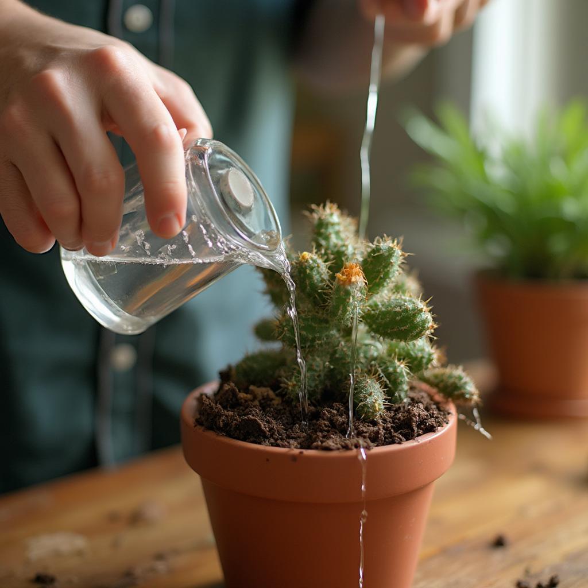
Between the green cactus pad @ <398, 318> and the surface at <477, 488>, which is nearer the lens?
The green cactus pad @ <398, 318> is closer.
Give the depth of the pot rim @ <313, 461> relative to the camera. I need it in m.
Its depth is about 0.453 m.
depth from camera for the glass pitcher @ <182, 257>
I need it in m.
I'd say 0.485 m.
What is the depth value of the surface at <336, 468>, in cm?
45.3 cm, roughly.
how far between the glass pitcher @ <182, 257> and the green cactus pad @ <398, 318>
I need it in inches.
The distance is about 3.9 in.
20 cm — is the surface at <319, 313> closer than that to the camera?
No
